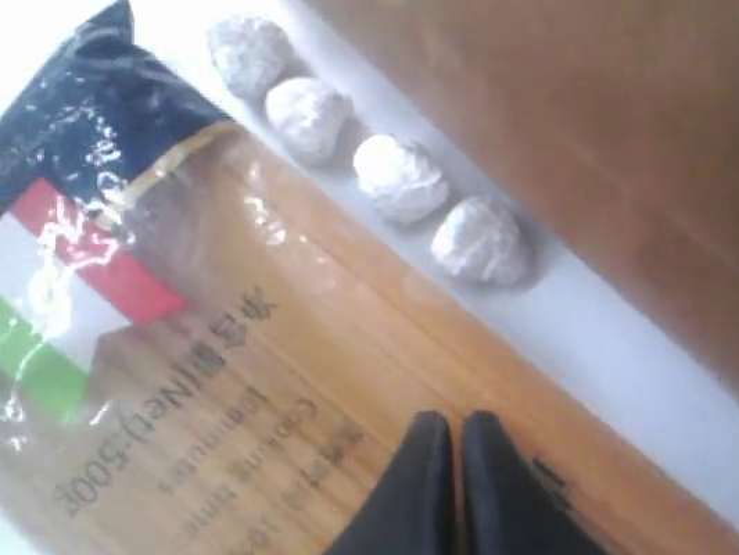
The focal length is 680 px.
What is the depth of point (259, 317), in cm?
11.7
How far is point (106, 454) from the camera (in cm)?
11.4
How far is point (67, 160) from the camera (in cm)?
11.6
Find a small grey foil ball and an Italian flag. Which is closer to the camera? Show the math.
Small grey foil ball: pixel (405, 186), depth ≈ 14.0 cm
Italian flag: pixel (47, 361), depth ≈ 11.5 cm
Comparison: 11.5 < 14.0
Closer: Italian flag
